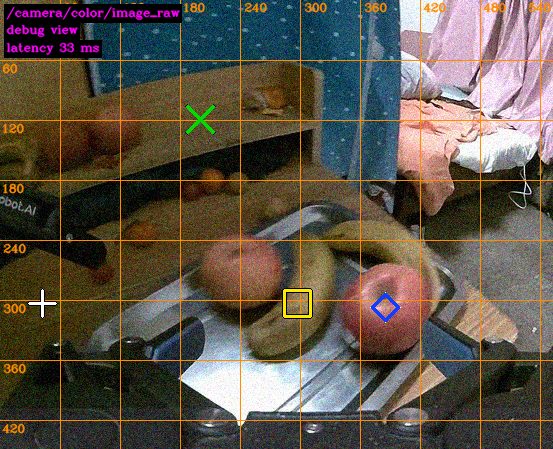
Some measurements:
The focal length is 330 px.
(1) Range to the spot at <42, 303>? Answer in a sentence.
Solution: The camera's distance to the spot at <42, 303> comes out to 29.4 cm.
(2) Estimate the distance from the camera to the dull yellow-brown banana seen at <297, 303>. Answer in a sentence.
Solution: The range from the camera to the dull yellow-brown banana seen at <297, 303> is 25.2 cm.
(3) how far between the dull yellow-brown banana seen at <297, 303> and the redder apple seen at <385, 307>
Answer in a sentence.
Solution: In the real scene, the dull yellow-brown banana seen at <297, 303> and the redder apple seen at <385, 307> are separated by 6.8 cm, point to point.
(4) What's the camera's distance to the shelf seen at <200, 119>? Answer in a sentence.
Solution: The estimated depth of the shelf seen at <200, 119> from the camera is 47.6 cm.
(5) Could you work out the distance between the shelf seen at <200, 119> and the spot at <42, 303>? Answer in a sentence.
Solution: The distance separating the shelf seen at <200, 119> and the spot at <42, 303> is roughly 33.1 cm.
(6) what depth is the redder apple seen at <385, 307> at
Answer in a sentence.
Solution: Along the camera's viewing axis, the redder apple seen at <385, 307> is 21.6 cm out.
